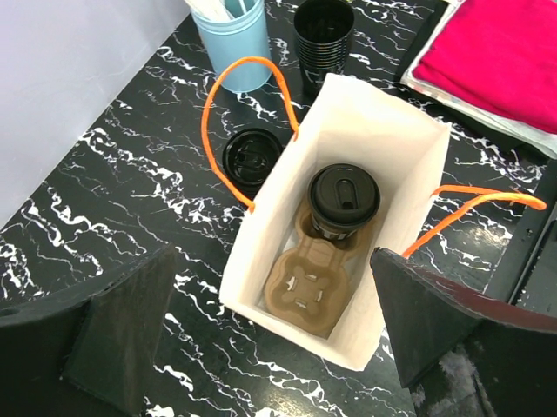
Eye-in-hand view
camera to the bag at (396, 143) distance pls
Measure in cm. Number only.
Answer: 34
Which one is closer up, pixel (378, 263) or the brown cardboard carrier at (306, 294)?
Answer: pixel (378, 263)
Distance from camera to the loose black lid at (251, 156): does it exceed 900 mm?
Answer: No
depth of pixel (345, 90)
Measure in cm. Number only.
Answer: 30
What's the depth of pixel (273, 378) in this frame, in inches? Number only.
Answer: 19
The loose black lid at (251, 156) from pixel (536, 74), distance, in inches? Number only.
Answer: 18
